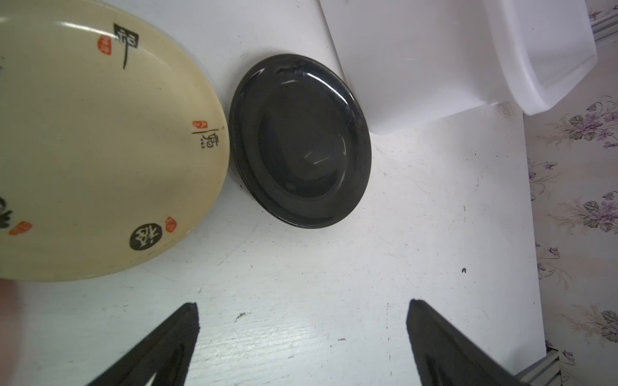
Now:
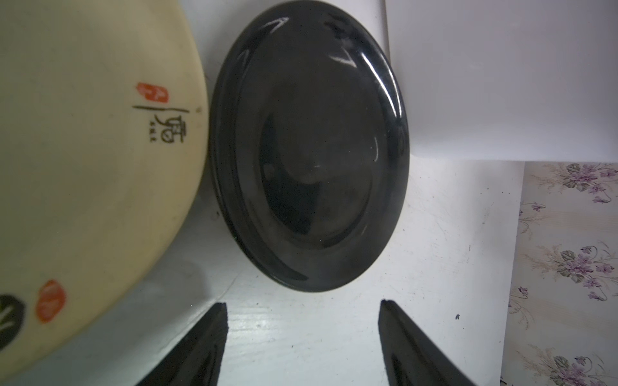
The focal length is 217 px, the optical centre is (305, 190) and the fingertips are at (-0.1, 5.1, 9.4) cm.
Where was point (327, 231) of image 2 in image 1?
[314, 192]
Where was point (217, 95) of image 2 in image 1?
[231, 118]
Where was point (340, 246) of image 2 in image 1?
[324, 197]
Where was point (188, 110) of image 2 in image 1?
[218, 129]
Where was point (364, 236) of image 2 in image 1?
[341, 193]
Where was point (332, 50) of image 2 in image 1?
[295, 78]
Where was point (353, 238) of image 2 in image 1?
[331, 192]
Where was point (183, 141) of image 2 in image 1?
[217, 145]
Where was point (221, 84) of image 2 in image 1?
[232, 112]
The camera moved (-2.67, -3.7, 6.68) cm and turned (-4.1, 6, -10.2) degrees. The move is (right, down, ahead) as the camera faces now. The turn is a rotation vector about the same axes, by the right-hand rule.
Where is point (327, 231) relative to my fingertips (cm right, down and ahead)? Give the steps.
Same point in image 1: (314, 192)
Lens distortion: small
With the camera's turn undone = (314, 192) rotated by (4.1, -6, 10.2) degrees = (292, 176)
Parallax in y = 176 - 231 = -55 px
Pixels from centre = 176 - 190 = -14 px
Depth = (focal length * move down - pixels from centre * move ahead) / parallax = (217 * (-3.7) - (-14) * 6.68) / (-55) = (-802.9 - (-93.52)) / (-55) = -709.38 / (-55) = 12.9 cm
Right of the camera = (x - centre x) * depth / focal length = (327 - 305) * 12.9 / 217 = 1.3 cm
Down from the camera = (y - centre y) * depth / focal length = (231 - 190) * 12.9 / 217 = 2.4 cm
From the fingertips = (right, down, depth) - fingertips = (1.3, 2.4, 12.9) - (-0.1, 5.1, 9.4) = (1.4, -2.7, 3.5) cm
Between the fingers? no
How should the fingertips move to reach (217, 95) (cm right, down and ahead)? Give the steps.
Same point in image 1: (231, 118)
Lens distortion: small, but non-square pixels can throw off triangulation
Estimated depth ~ 8.4 cm
Right of the camera ~ -3.4 cm
Down from the camera ~ -3.5 cm
From the fingertips = (right, down, depth) - fingertips = (-3.4, -3.5, 8.4) - (-0.1, 5.1, 9.4) = (-3.3, -8.6, -1.0) cm
Between the fingers? no
